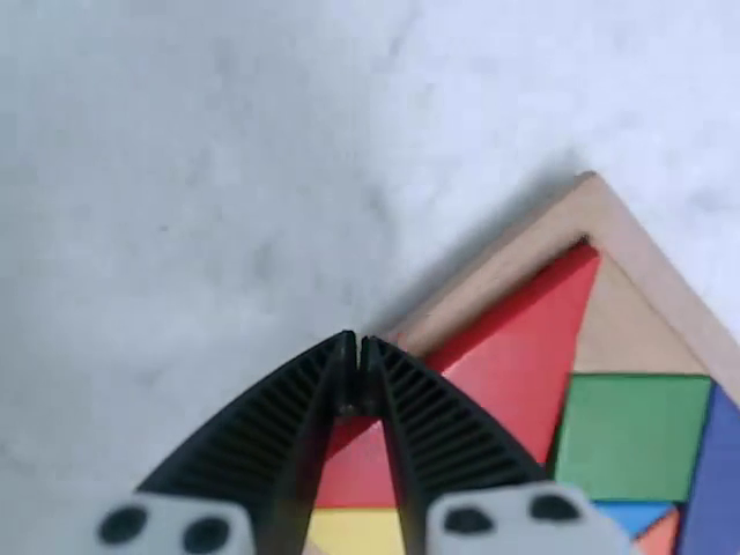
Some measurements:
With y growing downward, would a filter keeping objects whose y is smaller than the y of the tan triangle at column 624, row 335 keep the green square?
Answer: no
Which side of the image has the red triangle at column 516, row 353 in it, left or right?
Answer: right
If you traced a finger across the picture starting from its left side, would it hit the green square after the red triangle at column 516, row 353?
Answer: yes
